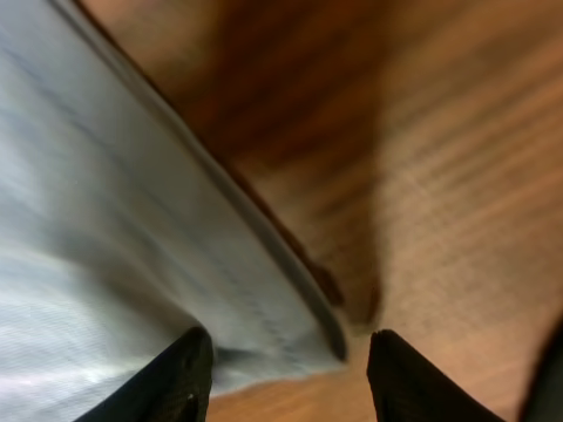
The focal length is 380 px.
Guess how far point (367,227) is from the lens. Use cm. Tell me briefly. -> About 8.1cm.
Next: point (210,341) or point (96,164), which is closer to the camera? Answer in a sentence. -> It's point (96,164).
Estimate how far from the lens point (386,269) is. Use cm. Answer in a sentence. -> It's roughly 8.8cm from the lens.
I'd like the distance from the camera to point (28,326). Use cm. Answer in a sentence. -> The depth is 9.4cm.
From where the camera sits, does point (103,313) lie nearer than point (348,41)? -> No
